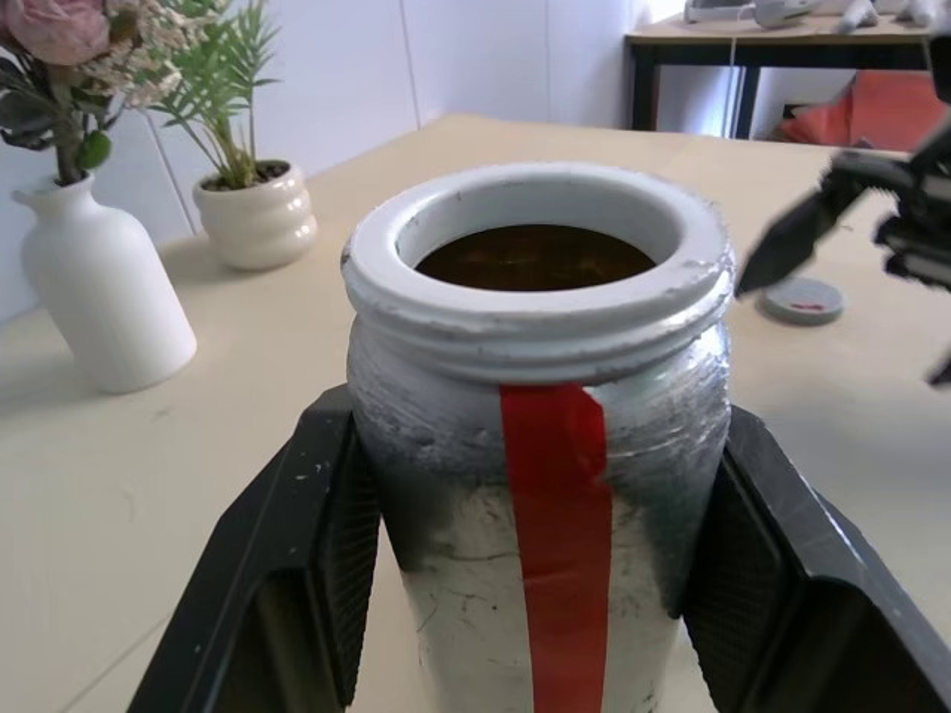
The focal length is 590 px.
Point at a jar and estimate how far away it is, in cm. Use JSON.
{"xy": [543, 427], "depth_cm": 5.6}
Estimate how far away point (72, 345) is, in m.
0.402
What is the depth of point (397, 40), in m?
0.800
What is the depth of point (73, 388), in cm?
42.2
